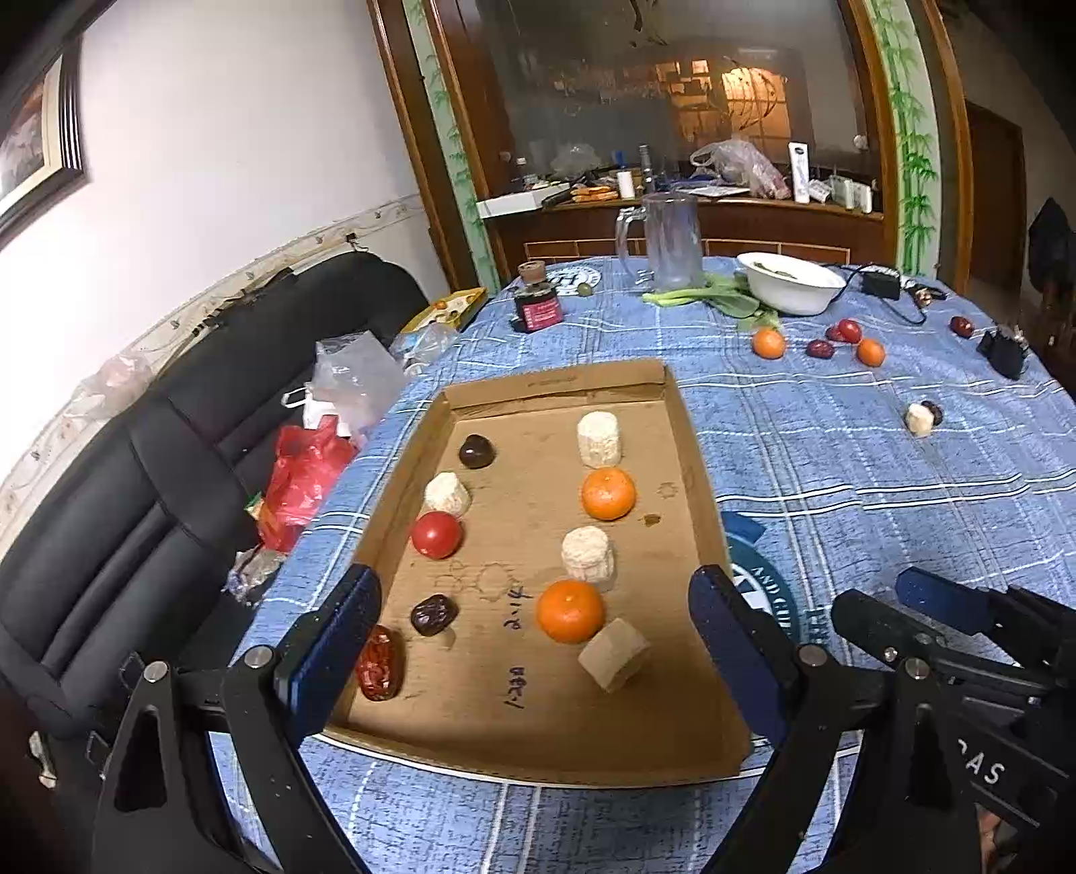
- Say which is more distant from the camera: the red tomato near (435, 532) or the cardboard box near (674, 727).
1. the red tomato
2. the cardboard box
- 1
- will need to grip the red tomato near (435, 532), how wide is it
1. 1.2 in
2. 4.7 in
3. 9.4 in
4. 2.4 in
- 1
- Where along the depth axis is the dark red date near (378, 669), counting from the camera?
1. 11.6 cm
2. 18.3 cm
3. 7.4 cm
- 2
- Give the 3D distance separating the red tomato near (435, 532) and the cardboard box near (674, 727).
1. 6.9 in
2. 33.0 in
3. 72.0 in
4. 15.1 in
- 1
